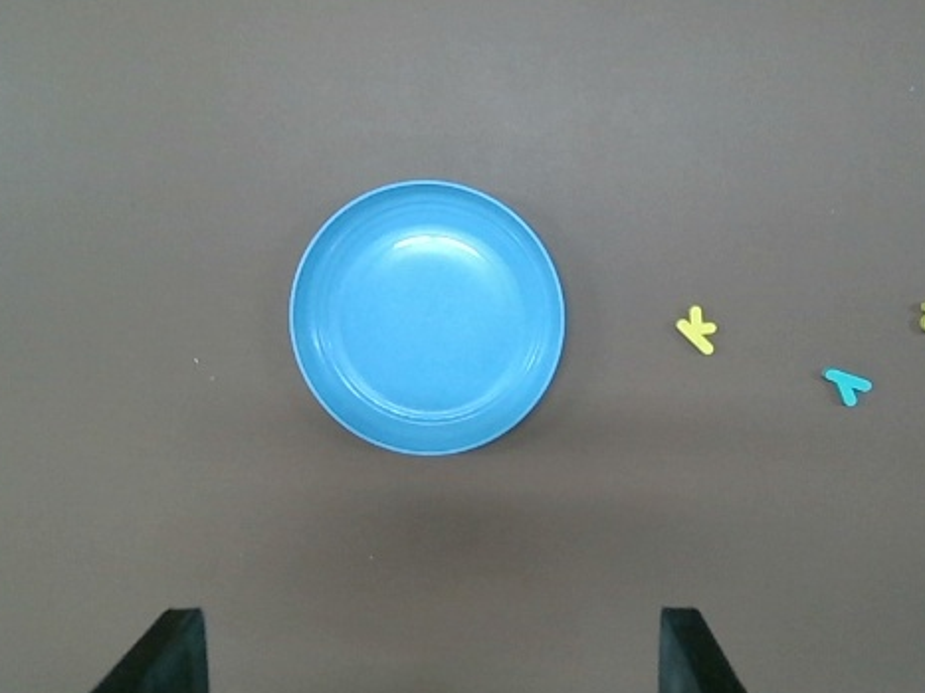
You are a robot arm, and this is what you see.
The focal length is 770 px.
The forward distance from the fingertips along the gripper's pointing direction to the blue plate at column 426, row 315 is 41 cm.
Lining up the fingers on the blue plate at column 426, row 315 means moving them 3 cm to the left and 4 cm up.
